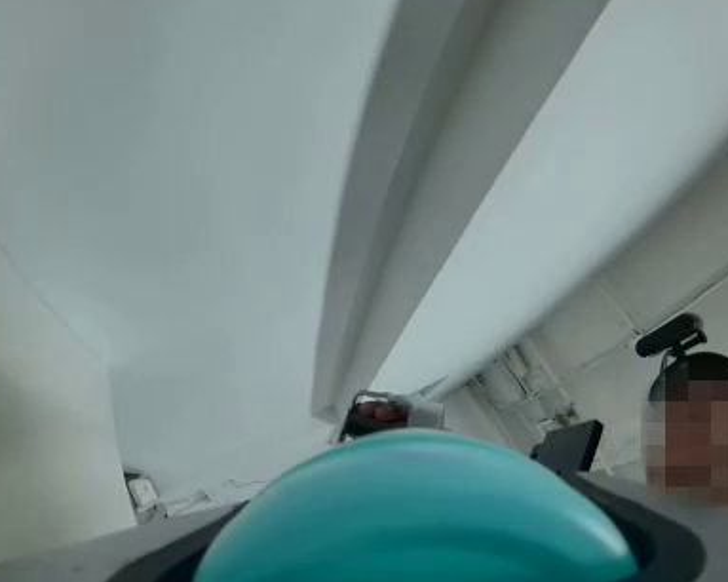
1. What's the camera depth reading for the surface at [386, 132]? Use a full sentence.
Looking through the camera, the surface at [386, 132] is about 1.5 feet away.
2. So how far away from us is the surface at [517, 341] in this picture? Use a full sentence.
The surface at [517, 341] has a depth from the camera of 7.0 feet.
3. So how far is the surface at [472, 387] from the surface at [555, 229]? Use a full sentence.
The direct distance between the surface at [472, 387] and the surface at [555, 229] works out to 8.1 feet.
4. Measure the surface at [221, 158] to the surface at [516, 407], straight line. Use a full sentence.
Going straight from the surface at [221, 158] to the surface at [516, 407] covers 9.2 feet.
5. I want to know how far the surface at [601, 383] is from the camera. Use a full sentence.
The surface at [601, 383] sits 5.4 feet from the camera.
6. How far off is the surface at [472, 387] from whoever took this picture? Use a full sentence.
The camera is separated from the surface at [472, 387] by 8.9 feet.
